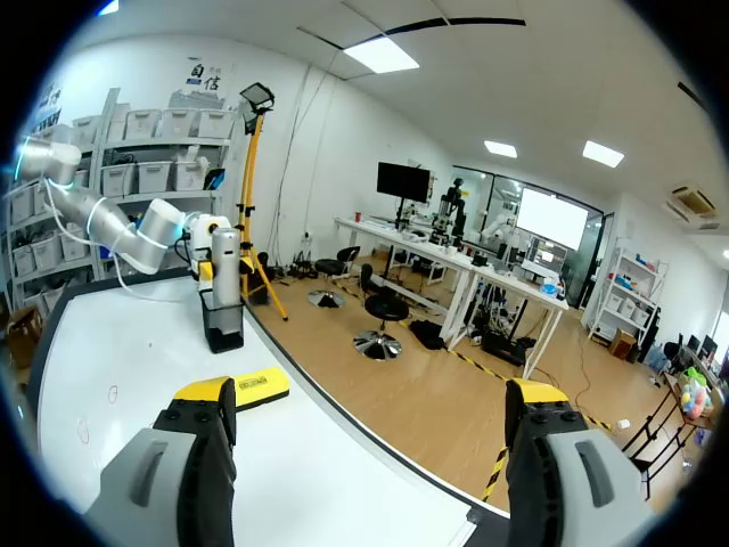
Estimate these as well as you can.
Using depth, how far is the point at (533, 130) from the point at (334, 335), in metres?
I'd say 3.770 metres.
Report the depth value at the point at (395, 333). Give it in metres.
I'd say 2.037 metres.
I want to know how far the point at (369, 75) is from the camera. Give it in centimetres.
It's 229.9 centimetres away.
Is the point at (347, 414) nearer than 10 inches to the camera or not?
nope
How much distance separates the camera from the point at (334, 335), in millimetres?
I'd say 1836 millimetres.
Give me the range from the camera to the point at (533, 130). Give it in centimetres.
Roughly 239.4 centimetres from the viewpoint.
